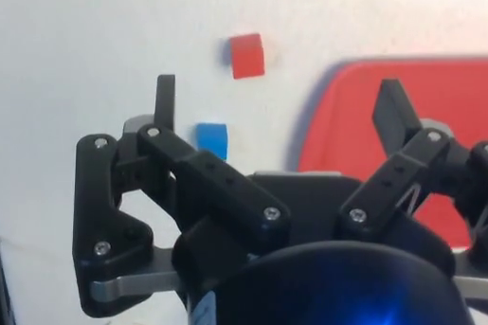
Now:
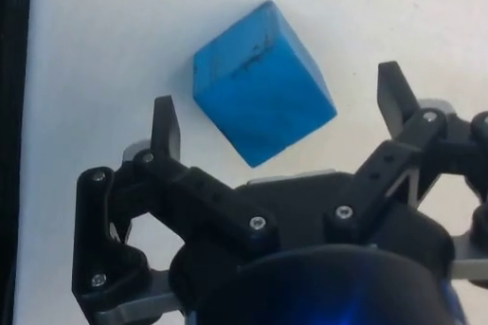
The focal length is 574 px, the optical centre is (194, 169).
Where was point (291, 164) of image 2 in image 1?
out of view
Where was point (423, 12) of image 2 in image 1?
out of view
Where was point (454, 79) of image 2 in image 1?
out of view
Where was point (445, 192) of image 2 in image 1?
out of view
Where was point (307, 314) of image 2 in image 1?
on the gripper
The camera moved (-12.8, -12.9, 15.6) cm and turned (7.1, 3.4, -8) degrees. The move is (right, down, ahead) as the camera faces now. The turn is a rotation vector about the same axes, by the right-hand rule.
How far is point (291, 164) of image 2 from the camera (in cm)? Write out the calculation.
In image 1: out of view, so can't triangulate
Depth ≈ 34.1 cm
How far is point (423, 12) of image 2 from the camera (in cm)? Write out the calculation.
In image 1: out of view, so can't triangulate
Depth ≈ 29.3 cm
